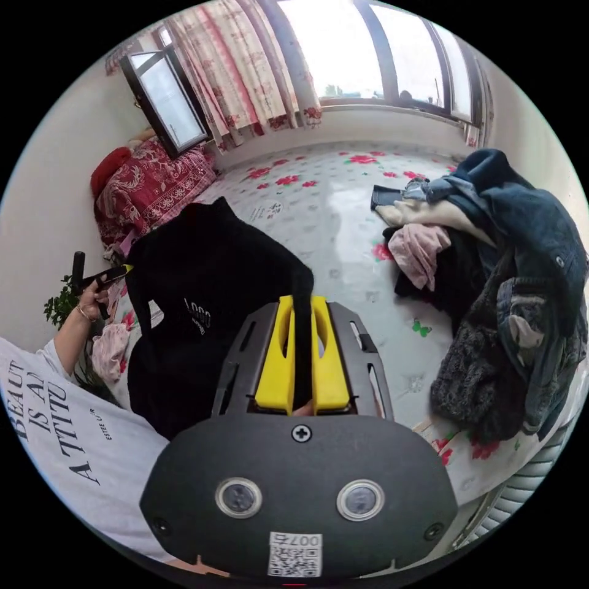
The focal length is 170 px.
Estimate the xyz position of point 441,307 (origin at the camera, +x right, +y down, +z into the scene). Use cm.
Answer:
(39.0, 1.7, 36.2)

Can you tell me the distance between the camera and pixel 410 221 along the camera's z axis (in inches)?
16.58

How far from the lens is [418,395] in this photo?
0.291 metres

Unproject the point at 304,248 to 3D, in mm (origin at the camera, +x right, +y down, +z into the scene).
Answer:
(30, -187, 588)

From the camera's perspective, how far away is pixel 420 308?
0.388m

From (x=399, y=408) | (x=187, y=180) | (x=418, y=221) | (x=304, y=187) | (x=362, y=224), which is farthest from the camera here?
(x=187, y=180)

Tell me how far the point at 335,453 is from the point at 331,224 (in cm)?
69.0

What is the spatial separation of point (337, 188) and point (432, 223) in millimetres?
576

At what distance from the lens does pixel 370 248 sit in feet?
1.712

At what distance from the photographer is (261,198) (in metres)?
0.886

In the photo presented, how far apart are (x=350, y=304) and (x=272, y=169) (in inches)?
50.78

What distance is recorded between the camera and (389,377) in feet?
1.085

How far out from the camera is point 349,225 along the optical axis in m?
0.599

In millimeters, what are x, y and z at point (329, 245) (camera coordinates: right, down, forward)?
(115, -193, 568)

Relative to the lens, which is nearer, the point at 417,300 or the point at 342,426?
the point at 342,426

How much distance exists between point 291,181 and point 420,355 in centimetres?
110.1

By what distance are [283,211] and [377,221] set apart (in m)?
0.429

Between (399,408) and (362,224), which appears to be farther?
(362,224)

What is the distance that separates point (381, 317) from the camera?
0.405 m

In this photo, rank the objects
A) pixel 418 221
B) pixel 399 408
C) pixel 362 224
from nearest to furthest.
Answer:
pixel 399 408 → pixel 418 221 → pixel 362 224

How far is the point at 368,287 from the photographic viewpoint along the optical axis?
0.455 meters

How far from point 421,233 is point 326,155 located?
124.9 cm

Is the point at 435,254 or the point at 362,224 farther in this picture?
the point at 362,224
